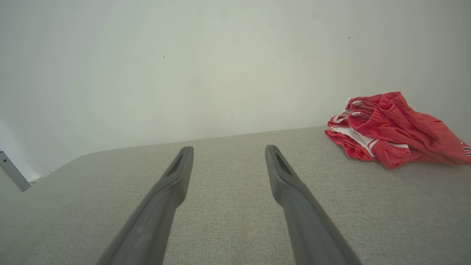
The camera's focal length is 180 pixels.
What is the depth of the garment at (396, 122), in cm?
28.0
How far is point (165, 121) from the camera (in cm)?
68.8
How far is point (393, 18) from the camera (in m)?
0.459
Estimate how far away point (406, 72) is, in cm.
51.0
